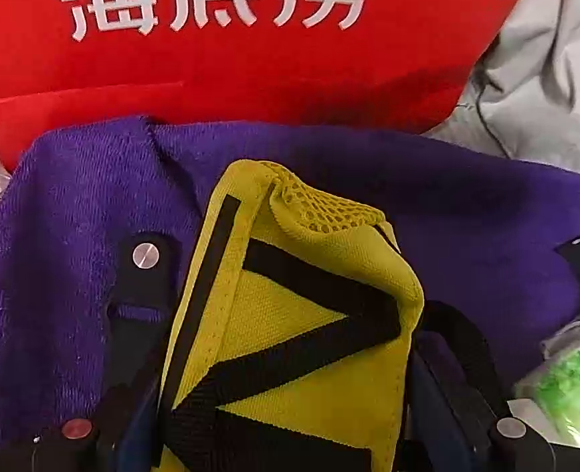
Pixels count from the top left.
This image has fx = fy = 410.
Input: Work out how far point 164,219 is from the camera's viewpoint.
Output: approx. 0.157m
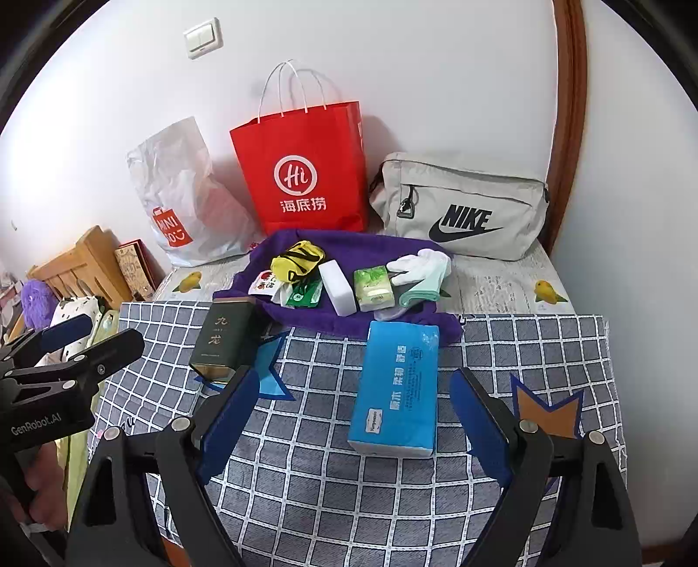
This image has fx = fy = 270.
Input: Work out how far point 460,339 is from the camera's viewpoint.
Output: approx. 0.365m
